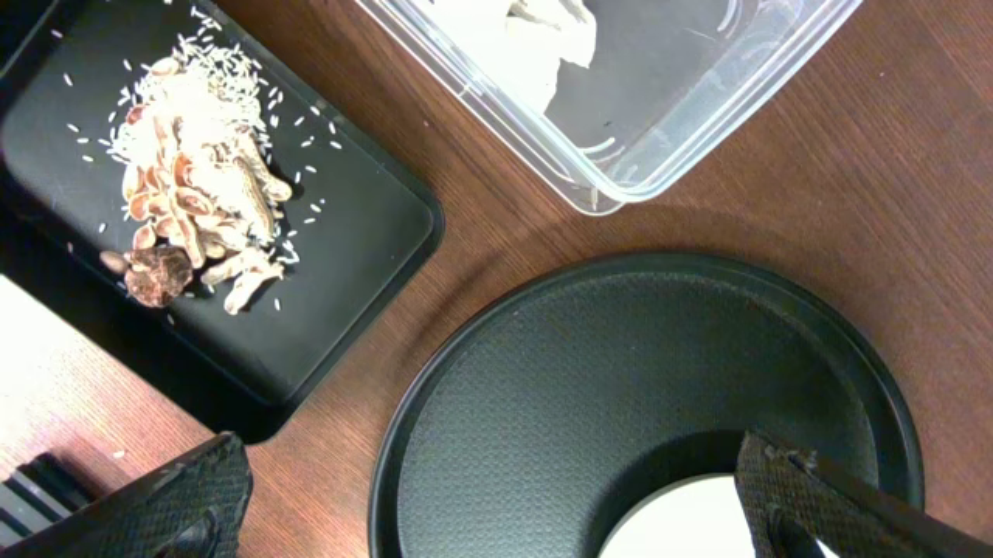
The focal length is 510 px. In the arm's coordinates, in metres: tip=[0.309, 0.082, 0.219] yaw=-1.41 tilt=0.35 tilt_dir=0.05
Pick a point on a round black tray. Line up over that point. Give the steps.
Round black tray: at (591, 394)
Spot straight below the gripper: (482, 295)
Error right in the picture ≈ 0.072 m
Error up in the picture ≈ -0.065 m
Picture right, in the arm's axes = (cos(yaw), sin(yaw)) = (cos(-1.41), sin(-1.41)) = (0.160, -0.987)
Picture up, in the arm's axes = (-sin(yaw), cos(yaw)) = (0.987, 0.160)
Move = error right · picture right + error up · picture up = 0.072 · (0.160, -0.987) + (-0.065) · (0.987, 0.160) = (-0.053, -0.081) m
Goal = tip + move = (0.309, 0.082) + (-0.053, -0.081) = (0.256, 0.001) m
Distance to move = √((-0.053)² + (-0.081)²) = 0.097 m
Lined up already (within 0.02 m)? 0.097 ≥ 0.02, so no
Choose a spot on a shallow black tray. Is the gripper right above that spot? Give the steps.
Shallow black tray: at (239, 366)
Spot straight below the gripper: (482, 295)
Error right in the picture ≈ -0.155 m
Error up in the picture ≈ -0.047 m
Picture right, in the arm's axes = (cos(yaw), sin(yaw)) = (cos(-1.41), sin(-1.41)) = (0.160, -0.987)
Picture up, in the arm's axes = (-sin(yaw), cos(yaw)) = (0.987, 0.160)
Move = error right · picture right + error up · picture up = -0.155 · (0.160, -0.987) + (-0.047) · (0.987, 0.160) = (-0.071, 0.145) m
Goal = tip + move = (0.309, 0.082) + (-0.071, 0.145) = (0.238, 0.227) m
Distance to move = √((-0.071)² + 0.145²) = 0.161 m
Lined up (within 0.02 m)? 0.161 ≥ 0.02, so no
